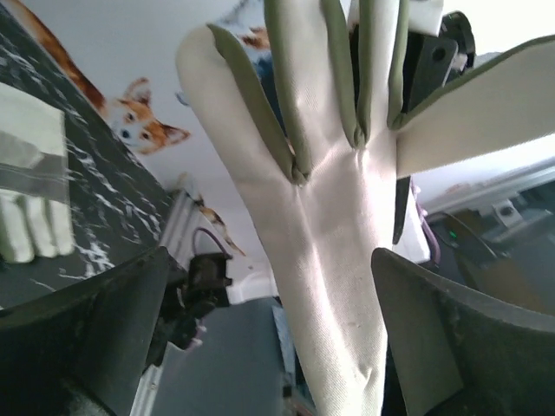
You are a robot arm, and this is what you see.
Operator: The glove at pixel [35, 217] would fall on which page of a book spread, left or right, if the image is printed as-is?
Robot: left
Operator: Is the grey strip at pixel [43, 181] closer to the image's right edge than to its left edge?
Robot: no
